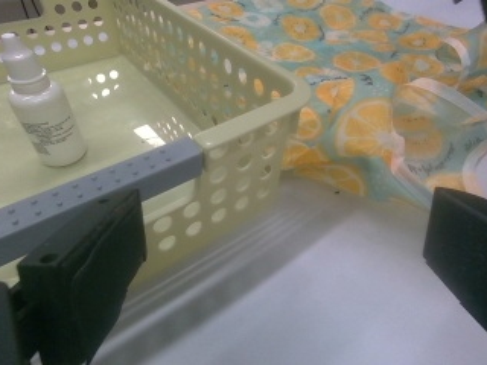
Prompt: Teleop here, how wide is the dropper bottle so I can set the jaws? A rough figure will do. Write numbers in words.
Response: Three centimetres

Prompt: What is the real-world size of the dropper bottle at its longest? A rough figure will do. Write numbers in words.
Response: Eight centimetres

Prompt: camera to the dropper bottle distance pls
A rough figure will do. Write numbers in words.
Response: Twenty centimetres

